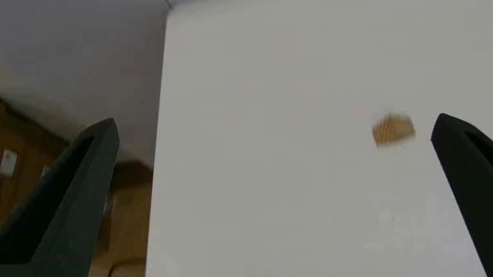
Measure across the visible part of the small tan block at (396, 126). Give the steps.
True size ≈ 4.8 cm
Endpoints: (373, 135), (411, 122)
Size in pixels = √((411 − 373)² + (135 − 122)²) = 40 px
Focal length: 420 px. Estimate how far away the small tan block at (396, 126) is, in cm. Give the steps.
Depth = focal length × true size / size in pixels = 420 × 4.8 / 40 = 50.4 cm
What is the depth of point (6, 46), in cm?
84.0
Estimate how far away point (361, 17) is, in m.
0.60
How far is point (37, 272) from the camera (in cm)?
7.3
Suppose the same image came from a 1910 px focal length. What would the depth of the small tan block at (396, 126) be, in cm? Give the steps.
Depth = focal length × true size / size in pixels = 1910 × 4.8 / 40 = 229.2 cm
